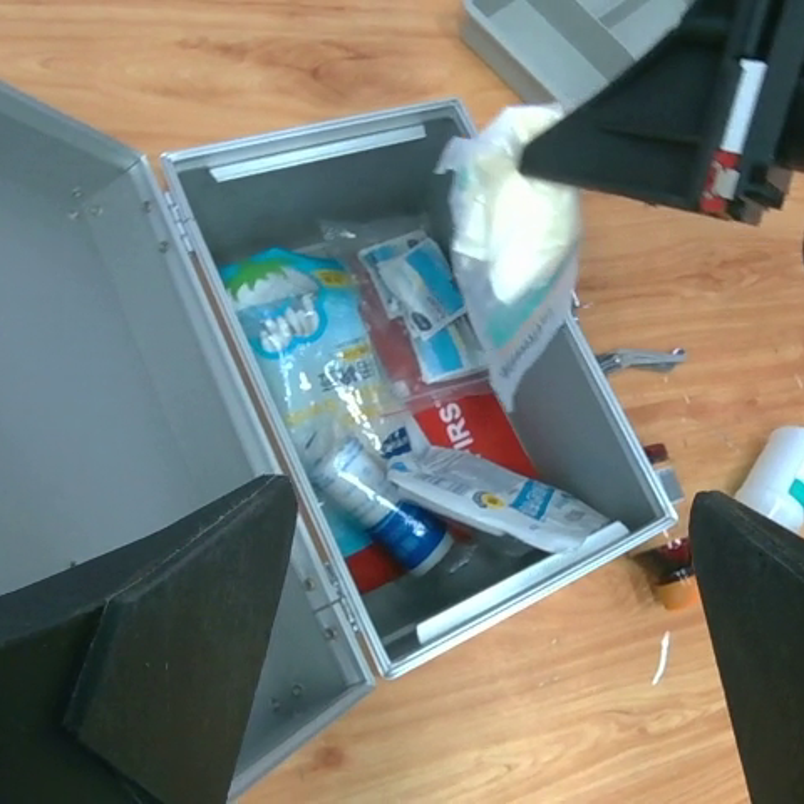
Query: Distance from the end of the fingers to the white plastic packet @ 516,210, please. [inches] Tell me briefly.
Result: The gap between the jaw tips and the white plastic packet @ 516,210 is about 7.0 in.
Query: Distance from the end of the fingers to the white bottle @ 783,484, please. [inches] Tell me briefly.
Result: The gap between the jaw tips and the white bottle @ 783,484 is about 14.8 in.
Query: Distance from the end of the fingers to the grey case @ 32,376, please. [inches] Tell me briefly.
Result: The gap between the jaw tips and the grey case @ 32,376 is about 7.6 in.
